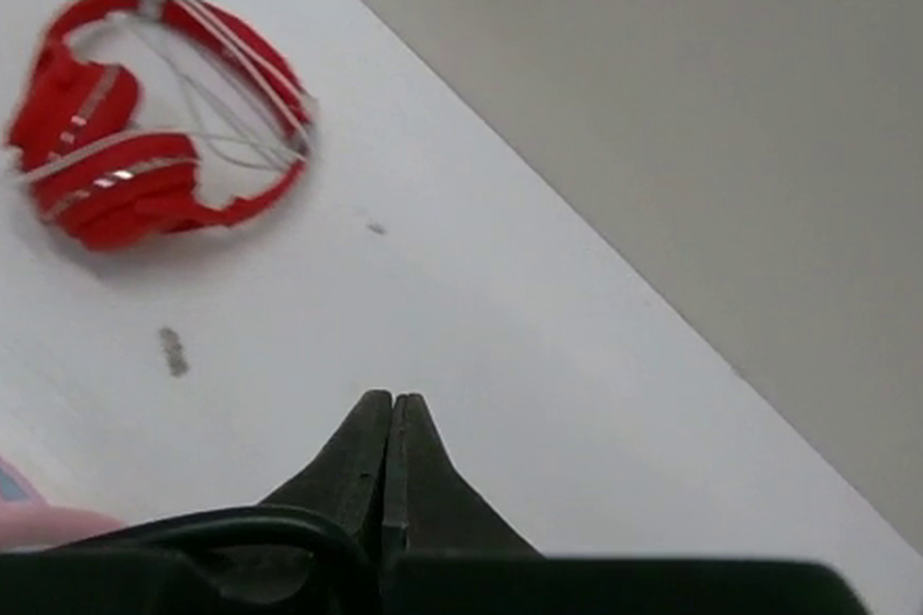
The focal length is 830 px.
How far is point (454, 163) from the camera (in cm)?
63.2
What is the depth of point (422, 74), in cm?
65.1
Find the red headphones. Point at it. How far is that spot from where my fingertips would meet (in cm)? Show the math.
Where the fingertips would meet: at (392, 410), depth ≈ 14.9 cm
Red headphones: at (114, 182), depth ≈ 44.2 cm
Forward = object depth − fingertip depth = 44.2 − 14.9 = 29.3 cm
Right of the fingertips ≈ -16.0 cm
Down from the fingertips ≈ -8.4 cm
Straight-line distance = √(forward² + right² + down²) = √(29.3² + (-16.0)² + (-8.4)²) = 34.4 cm
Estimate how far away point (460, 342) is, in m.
0.576
